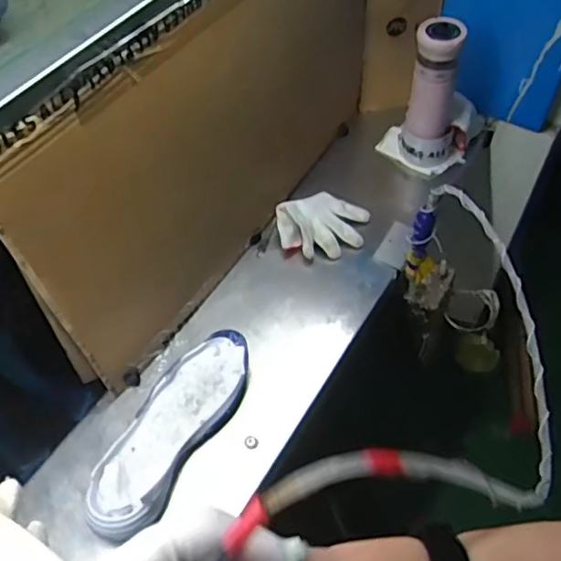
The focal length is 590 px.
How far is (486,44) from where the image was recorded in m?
1.081

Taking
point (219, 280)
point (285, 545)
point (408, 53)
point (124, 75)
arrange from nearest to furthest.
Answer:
point (285, 545), point (124, 75), point (219, 280), point (408, 53)

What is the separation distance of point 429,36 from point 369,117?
9.68 inches

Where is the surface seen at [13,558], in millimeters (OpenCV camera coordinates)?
(-149, 155, 326)

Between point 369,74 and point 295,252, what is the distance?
1.311 feet

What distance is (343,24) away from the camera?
3.011ft

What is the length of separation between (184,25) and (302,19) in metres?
0.263

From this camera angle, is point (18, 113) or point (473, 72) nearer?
point (18, 113)

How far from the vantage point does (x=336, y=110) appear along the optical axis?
1048mm

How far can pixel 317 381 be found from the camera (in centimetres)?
77.8

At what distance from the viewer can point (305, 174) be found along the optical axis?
1030 mm

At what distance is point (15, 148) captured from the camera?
18.61 inches

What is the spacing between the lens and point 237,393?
74.6 cm

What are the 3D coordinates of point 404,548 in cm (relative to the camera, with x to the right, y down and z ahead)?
(6.5, 14.1, 30.7)

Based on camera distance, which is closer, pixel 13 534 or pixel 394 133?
pixel 13 534

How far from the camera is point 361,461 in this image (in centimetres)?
29.2

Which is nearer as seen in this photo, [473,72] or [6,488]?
[6,488]

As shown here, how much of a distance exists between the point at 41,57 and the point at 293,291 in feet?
1.619

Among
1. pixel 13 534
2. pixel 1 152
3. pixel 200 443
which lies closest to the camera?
pixel 13 534

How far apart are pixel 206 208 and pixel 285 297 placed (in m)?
0.174

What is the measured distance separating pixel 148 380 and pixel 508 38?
2.745 feet

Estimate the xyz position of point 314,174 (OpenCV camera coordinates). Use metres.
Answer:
(0.061, -0.189, 1.048)

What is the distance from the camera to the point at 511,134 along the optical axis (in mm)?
1114
